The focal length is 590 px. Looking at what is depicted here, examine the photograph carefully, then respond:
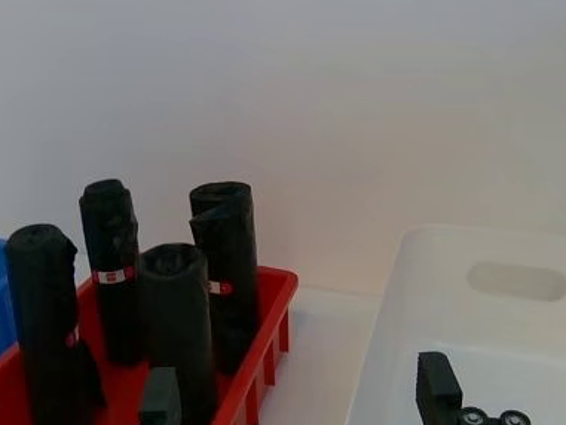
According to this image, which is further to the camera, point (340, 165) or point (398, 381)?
point (340, 165)

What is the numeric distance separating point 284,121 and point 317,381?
23.9 centimetres

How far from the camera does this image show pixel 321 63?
0.52 metres

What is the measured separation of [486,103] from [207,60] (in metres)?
0.26

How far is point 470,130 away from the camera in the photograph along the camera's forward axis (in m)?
0.51

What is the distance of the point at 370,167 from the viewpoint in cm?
55.1

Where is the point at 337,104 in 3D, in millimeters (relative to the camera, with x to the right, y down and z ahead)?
(51, -99, 535)

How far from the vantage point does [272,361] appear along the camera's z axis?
18.58 inches

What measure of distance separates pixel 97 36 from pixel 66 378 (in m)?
0.34

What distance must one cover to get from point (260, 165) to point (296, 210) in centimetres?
5.8

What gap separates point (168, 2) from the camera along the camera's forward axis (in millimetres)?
541

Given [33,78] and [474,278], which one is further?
[33,78]

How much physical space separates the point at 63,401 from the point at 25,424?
4.1cm

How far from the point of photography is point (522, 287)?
48.2 centimetres

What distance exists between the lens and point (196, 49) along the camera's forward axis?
1.813 feet

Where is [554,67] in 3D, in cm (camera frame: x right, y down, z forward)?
(22.1, -11.8, 46.8)

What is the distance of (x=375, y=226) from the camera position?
576 mm

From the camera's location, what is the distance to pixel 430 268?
493 millimetres

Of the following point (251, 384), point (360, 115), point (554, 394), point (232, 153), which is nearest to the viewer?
point (251, 384)

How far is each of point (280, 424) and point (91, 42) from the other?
404 mm

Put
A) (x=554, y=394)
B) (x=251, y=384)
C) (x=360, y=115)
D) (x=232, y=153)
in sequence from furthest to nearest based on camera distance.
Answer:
(x=232, y=153)
(x=360, y=115)
(x=554, y=394)
(x=251, y=384)

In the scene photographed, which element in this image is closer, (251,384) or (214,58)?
(251,384)

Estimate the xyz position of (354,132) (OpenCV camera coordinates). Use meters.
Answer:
(0.066, -0.074, 0.542)
